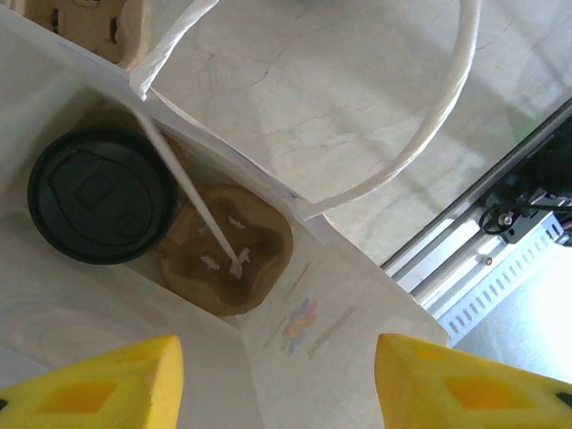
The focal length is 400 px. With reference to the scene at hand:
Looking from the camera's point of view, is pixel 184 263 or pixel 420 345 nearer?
pixel 420 345

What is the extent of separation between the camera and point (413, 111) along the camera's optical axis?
42.8 cm

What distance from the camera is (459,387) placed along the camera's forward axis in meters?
0.071

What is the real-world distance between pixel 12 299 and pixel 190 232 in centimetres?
17.2

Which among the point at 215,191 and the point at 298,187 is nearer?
the point at 215,191

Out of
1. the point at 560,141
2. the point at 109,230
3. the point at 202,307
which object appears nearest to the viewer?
the point at 109,230

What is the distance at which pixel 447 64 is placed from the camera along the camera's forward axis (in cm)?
43.1

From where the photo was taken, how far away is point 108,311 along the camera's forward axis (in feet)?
0.820

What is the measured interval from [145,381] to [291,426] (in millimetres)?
171

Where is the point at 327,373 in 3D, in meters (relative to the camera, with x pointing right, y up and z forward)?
(0.021, -0.083, 0.210)

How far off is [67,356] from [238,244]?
21.8cm

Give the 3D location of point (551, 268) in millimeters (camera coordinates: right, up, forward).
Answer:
(326, -66, 496)

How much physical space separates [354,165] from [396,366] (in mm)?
353

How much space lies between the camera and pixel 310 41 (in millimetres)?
394

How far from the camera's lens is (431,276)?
456 mm

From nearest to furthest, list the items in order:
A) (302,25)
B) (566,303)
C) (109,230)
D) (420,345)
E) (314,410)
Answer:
(420,345), (314,410), (109,230), (302,25), (566,303)

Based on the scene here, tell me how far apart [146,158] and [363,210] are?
9.99 inches

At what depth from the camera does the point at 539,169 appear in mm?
455

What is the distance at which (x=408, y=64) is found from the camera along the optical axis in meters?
0.421

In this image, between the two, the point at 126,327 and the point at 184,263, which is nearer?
the point at 126,327

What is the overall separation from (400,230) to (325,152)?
12.1 centimetres

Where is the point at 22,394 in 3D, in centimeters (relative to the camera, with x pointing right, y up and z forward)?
(-4.3, -3.0, 6.4)

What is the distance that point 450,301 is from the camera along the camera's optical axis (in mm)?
465
